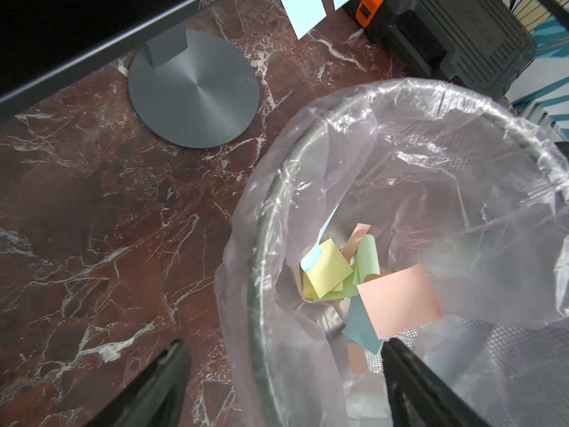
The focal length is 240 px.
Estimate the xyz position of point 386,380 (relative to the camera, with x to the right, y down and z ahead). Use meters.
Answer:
(0.040, 0.061, 0.093)

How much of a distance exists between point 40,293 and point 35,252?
0.162 ft

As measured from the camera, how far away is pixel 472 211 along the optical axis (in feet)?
0.679

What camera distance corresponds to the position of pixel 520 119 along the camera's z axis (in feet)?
0.531

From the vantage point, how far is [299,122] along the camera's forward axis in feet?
0.421

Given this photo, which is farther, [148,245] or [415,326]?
[148,245]

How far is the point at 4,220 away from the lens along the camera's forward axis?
306mm

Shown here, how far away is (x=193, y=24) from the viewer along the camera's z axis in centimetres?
41.8

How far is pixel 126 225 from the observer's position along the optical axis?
337 mm

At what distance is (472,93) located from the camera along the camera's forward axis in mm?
152

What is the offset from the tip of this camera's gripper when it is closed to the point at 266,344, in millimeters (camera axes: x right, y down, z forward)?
(-8, 1, 5)

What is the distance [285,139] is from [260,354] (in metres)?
0.095

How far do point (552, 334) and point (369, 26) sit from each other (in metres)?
0.539

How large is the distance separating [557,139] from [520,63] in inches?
9.96

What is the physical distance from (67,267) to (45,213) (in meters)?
0.074

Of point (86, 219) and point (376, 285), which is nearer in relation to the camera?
point (376, 285)

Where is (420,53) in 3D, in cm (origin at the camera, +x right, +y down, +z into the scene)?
(26.8, -29.6, 46.8)

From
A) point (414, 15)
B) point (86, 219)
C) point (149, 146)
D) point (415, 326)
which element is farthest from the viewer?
point (414, 15)

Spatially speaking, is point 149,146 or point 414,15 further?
point 414,15

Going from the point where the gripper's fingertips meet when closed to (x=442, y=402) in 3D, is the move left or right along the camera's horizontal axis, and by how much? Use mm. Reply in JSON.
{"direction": "right", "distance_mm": 41}

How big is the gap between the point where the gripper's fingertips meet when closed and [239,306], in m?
0.026

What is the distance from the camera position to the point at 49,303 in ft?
0.987

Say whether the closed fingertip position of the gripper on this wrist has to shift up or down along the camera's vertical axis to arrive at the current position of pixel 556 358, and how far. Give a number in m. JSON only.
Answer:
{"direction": "down", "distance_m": 0.046}

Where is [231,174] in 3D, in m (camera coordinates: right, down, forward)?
(-0.085, -0.059, 0.385)

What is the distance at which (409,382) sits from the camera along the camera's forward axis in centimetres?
7.5

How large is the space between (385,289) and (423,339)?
0.056m

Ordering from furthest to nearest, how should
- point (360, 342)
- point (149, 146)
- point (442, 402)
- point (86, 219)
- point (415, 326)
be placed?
point (149, 146) > point (86, 219) > point (360, 342) > point (415, 326) > point (442, 402)
